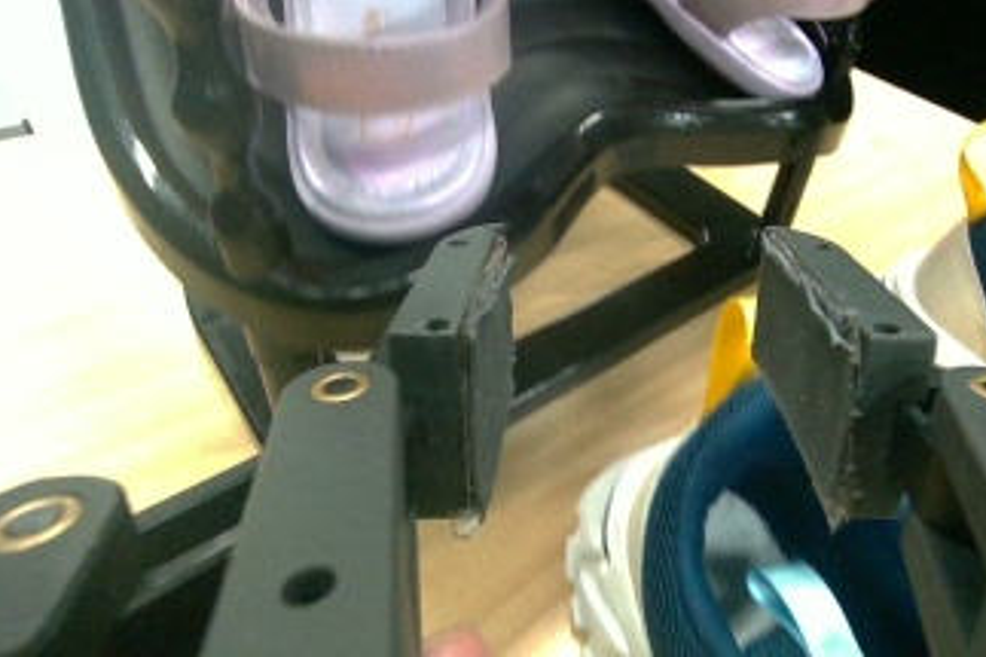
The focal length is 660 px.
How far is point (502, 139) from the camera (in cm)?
20.7
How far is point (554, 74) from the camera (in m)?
0.231
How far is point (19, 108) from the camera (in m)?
0.384
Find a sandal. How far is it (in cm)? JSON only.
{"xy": [383, 59], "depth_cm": 12.8}
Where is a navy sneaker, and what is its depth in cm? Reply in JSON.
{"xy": [688, 603], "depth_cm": 14.2}
